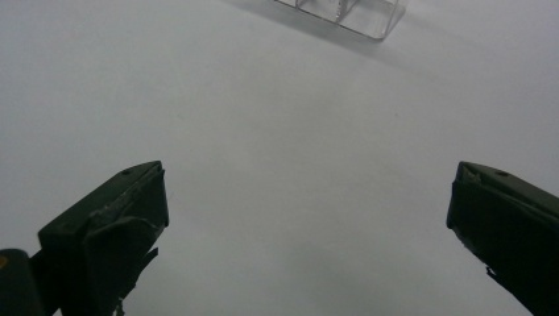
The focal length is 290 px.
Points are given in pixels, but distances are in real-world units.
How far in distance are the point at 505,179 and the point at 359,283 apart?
0.330 ft

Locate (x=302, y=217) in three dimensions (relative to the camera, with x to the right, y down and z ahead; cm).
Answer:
(1.4, 3.6, 16.9)

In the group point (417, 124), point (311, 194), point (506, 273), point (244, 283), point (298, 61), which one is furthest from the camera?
point (298, 61)

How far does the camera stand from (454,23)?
0.254 meters

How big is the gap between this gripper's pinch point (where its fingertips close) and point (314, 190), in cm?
6.8

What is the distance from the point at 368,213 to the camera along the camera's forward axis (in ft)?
0.557

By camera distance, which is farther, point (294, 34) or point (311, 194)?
point (294, 34)

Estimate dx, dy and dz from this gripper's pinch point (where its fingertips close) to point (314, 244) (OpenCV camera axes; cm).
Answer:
(1.1, 4.2, 4.9)

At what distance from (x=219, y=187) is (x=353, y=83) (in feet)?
0.420

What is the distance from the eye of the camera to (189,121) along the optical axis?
0.672ft

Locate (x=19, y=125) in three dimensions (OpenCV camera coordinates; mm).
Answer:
(-189, -23, 207)

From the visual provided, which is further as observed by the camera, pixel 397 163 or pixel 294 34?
pixel 294 34

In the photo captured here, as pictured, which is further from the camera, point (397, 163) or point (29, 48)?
point (29, 48)

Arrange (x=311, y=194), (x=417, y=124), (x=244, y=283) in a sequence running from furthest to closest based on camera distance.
(x=417, y=124) → (x=311, y=194) → (x=244, y=283)

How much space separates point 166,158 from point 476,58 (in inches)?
9.94

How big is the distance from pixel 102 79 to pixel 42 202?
103 millimetres

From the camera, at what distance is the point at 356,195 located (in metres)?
0.176

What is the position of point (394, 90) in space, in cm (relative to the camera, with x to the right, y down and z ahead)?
(8.8, -5.1, 21.6)

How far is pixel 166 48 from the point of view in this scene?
243 mm

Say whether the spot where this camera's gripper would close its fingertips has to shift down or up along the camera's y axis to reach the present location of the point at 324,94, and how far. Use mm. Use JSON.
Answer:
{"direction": "up", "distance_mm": 54}

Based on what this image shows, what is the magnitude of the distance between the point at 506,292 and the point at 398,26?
213 millimetres

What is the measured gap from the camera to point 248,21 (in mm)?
259

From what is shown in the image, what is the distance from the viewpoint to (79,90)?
222mm

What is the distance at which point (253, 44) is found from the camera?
0.244 m

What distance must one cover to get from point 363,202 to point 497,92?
142 millimetres

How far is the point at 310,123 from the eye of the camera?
0.664 feet

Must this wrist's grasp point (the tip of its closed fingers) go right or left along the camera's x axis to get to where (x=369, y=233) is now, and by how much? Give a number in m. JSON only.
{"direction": "right", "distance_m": 0.043}
